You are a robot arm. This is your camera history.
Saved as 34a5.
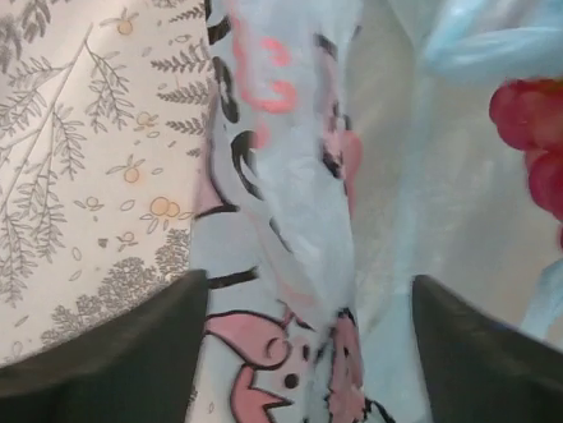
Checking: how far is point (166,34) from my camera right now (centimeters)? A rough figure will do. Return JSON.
{"result_cm": 31}

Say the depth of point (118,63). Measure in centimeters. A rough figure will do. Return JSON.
{"result_cm": 30}

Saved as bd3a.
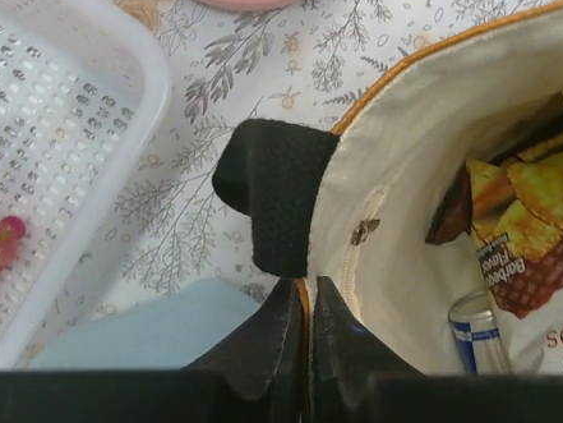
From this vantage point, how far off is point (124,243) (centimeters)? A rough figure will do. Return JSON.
{"result_cm": 38}

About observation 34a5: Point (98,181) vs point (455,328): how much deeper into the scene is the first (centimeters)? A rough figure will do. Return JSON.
{"result_cm": 19}

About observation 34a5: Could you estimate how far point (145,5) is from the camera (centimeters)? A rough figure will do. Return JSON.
{"result_cm": 31}

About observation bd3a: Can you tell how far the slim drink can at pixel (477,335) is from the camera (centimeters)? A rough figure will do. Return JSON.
{"result_cm": 31}

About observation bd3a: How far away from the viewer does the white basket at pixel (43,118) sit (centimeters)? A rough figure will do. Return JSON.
{"result_cm": 37}

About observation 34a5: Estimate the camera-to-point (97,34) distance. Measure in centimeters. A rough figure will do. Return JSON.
{"result_cm": 30}

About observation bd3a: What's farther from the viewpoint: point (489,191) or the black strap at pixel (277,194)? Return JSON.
{"result": "point (489,191)"}

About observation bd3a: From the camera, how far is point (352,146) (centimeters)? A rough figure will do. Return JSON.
{"result_cm": 13}

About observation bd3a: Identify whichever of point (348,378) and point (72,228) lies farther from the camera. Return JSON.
{"result": "point (72,228)"}

